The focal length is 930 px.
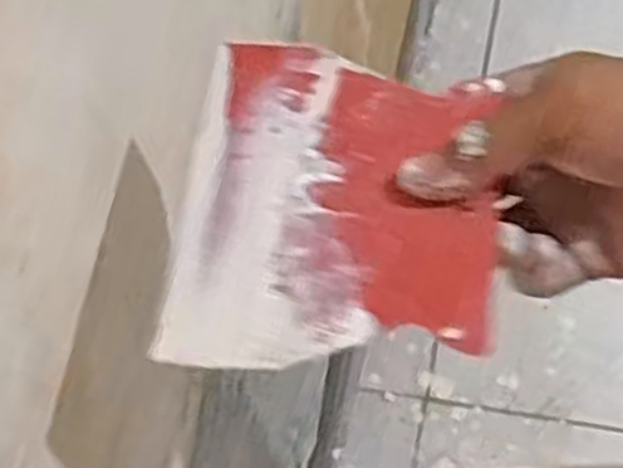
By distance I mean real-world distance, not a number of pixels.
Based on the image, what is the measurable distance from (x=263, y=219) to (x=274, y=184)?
0.014 m

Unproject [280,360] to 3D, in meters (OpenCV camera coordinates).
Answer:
(-0.009, 0.041, 0.304)

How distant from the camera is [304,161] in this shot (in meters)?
0.338

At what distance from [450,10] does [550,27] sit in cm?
13.0

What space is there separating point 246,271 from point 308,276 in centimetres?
2.1

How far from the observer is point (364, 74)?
0.349 metres

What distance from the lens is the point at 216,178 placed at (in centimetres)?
34.1

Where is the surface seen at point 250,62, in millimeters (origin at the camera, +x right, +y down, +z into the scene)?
(-21, -62, 359)

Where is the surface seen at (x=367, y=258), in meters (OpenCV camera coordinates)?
(0.019, 0.009, 0.317)

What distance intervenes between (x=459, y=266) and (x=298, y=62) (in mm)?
100

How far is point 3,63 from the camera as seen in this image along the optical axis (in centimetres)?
32.2

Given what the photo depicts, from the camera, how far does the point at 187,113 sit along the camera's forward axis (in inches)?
18.26

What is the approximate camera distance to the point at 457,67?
119.3 centimetres

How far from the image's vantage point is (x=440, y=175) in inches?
12.28

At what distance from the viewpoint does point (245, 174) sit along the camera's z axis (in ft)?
1.114

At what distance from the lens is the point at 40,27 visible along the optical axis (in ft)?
1.140
